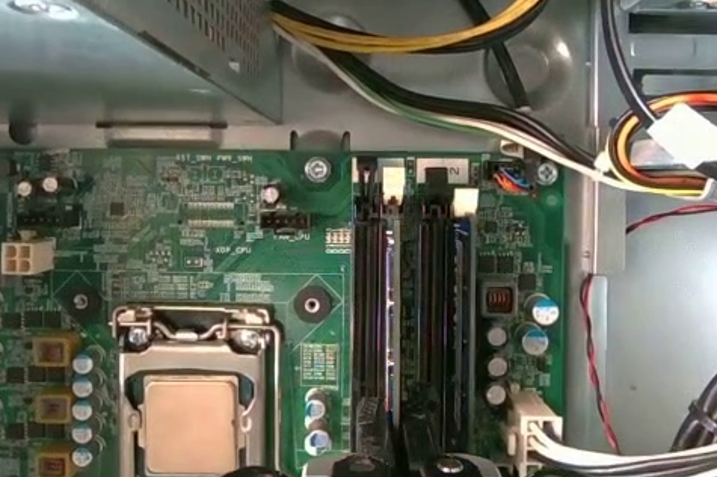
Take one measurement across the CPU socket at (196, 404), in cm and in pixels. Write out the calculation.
Actual span ≈ 5.1 cm
Edge pixels: (119, 408), (280, 400)
Span in the image = √((280 - 119)² + (408 - 400)²) = 161 px
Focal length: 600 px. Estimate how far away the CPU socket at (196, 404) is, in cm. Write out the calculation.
Depth = focal length · actual span / span in the image = 600 · 5.1 / 161 = 19.0 cm
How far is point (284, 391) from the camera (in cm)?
19.1
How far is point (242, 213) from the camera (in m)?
0.192
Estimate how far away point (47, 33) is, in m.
0.074
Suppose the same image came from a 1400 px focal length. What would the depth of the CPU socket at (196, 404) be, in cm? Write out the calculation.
Depth = focal length · actual span / span in the image = 1400 · 5.1 / 161 = 44.3 cm
